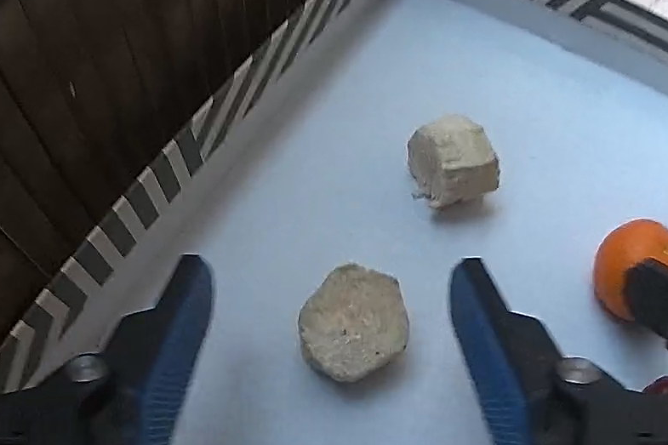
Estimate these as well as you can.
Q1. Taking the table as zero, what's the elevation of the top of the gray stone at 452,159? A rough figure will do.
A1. Its top is 0.03 m up.

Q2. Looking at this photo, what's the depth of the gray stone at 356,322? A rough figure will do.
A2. I'd say 0.13 m.

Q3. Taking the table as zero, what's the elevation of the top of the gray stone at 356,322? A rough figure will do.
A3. It reaches 0.02 m.

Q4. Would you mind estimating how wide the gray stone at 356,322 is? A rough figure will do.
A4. Just about 0.03 m.

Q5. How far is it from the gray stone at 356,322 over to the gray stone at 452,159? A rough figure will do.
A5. It comes to 0.06 m.

